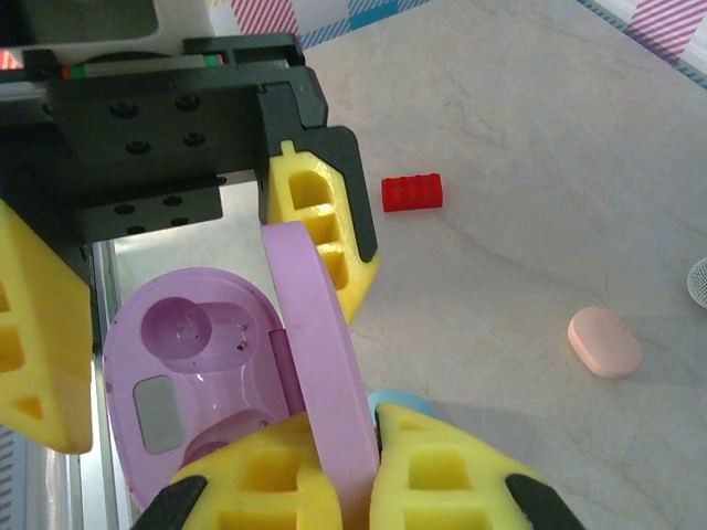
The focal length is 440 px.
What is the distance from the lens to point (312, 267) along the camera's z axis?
72 millimetres

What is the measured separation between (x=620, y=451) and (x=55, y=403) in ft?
1.233

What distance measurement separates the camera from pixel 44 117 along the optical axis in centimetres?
11.3

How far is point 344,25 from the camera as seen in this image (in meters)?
0.711

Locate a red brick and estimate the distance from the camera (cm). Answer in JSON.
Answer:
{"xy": [411, 193], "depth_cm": 46.0}

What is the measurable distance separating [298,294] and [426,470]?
0.036 metres

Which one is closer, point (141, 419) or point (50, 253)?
point (141, 419)

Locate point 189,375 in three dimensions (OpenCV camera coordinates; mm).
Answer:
(-36, 24, 97)

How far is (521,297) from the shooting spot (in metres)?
0.403

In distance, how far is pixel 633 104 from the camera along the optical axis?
0.502 m

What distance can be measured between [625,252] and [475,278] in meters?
0.144

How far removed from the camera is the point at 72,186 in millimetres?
132

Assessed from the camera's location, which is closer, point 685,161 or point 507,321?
point 507,321

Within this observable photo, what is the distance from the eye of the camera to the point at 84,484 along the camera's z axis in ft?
1.230

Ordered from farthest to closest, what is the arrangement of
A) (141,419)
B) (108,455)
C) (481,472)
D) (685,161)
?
(685,161) > (108,455) > (141,419) > (481,472)

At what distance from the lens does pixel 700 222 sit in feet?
1.359

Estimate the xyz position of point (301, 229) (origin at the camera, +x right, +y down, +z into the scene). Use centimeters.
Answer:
(-0.8, -0.7, 7.6)

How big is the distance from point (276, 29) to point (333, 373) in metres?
0.726
